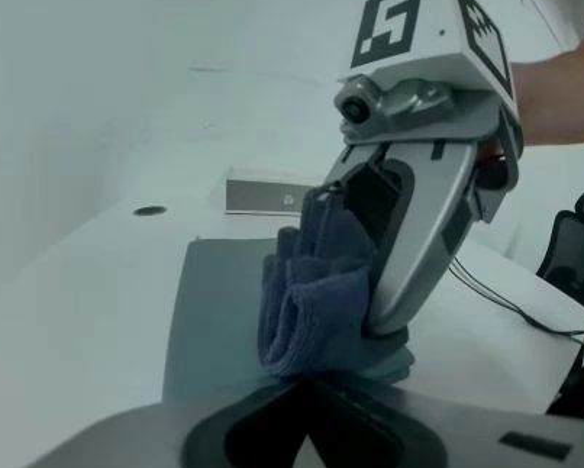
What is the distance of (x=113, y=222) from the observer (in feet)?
1.12

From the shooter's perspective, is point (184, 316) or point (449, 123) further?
point (184, 316)

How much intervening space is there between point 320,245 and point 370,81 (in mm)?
112

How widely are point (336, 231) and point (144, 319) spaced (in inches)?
6.09

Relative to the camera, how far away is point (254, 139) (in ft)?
1.76

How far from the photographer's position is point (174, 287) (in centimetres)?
18.6

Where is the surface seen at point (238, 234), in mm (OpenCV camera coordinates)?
(-85, -1, 343)

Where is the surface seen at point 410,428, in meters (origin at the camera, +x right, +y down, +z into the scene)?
(0.031, 0.049, 0.038)

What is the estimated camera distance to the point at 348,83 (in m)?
0.14

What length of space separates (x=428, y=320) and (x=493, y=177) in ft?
0.47

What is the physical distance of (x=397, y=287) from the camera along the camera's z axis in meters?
0.10

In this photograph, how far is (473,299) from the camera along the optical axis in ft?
0.76

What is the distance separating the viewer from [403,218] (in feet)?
0.36

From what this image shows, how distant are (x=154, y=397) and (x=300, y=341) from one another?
0.09 metres

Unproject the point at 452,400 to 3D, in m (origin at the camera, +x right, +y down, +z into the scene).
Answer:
(0.108, 0.109, 0.099)

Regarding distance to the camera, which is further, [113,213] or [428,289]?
[113,213]

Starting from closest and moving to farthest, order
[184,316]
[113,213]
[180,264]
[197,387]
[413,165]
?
[197,387], [413,165], [184,316], [180,264], [113,213]

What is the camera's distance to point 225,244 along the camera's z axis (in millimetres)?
265

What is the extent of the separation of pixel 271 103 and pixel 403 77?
0.48 metres

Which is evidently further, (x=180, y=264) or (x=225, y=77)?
(x=225, y=77)

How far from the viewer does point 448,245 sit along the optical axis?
0.10 m

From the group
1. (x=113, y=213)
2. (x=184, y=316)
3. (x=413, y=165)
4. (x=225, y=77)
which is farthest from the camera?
(x=225, y=77)

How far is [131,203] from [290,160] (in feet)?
1.34
